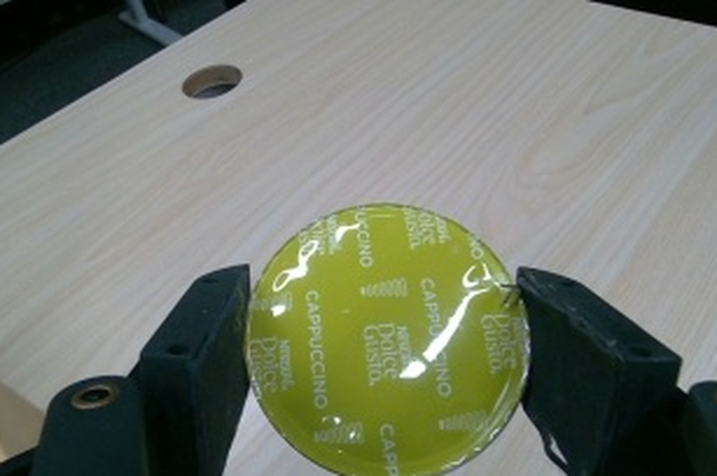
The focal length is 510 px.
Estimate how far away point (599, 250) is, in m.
0.261
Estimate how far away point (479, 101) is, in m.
0.351
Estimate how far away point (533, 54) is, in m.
0.377
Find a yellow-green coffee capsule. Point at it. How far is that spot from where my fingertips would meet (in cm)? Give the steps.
Where the fingertips would meet: at (382, 313), depth ≈ 11.4 cm
Yellow-green coffee capsule: at (388, 332), depth ≈ 8.7 cm
Ahead = object depth − fingertip depth = 8.7 − 11.4 = -2.7 cm
Right of the fingertips ≈ -0.1 cm
Down from the fingertips ≈ 0.2 cm
Total distance = √(ahead² + right² + down²) = √((-2.7)² + (-0.1)² + 0.2²) = 2.7 cm
